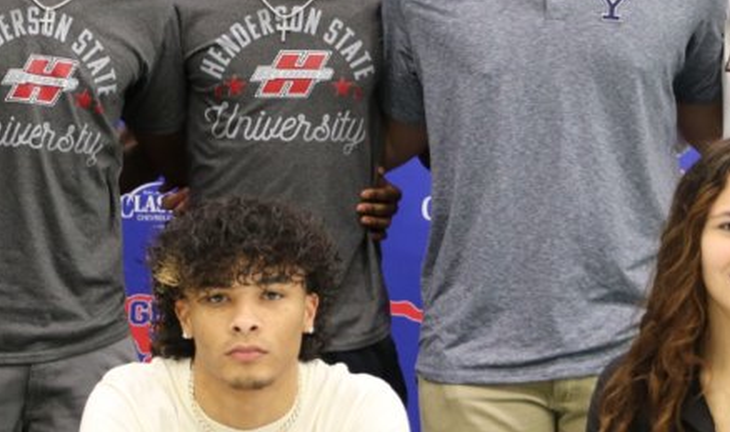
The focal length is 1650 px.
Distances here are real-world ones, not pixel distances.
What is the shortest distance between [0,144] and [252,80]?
1.86 feet

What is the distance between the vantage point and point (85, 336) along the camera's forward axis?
11.2ft

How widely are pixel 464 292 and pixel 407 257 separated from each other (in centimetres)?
130

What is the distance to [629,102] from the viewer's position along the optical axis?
3314 millimetres

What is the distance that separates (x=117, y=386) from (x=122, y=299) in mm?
665

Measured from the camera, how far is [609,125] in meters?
3.30

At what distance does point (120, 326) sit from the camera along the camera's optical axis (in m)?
3.51

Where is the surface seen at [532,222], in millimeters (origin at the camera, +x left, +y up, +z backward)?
(-323, -12, -3264)

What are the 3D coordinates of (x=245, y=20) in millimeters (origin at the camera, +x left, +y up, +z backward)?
(261, 428, -3611)

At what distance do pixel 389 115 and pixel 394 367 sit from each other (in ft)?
1.82

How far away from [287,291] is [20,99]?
0.85m

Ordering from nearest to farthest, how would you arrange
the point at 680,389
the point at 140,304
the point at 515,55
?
the point at 680,389 → the point at 515,55 → the point at 140,304

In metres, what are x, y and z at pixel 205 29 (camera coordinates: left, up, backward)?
(0.35, 0.41, -3.61)

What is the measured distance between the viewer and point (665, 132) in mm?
3392

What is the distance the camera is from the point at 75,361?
3.39 meters

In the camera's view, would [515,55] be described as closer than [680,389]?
No

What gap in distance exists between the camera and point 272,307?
283cm

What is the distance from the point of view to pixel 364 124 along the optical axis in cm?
361

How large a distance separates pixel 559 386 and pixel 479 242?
0.31 m

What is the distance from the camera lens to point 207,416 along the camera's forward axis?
2.85 metres

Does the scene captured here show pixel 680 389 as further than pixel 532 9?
No

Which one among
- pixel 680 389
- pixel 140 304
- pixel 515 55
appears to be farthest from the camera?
pixel 140 304
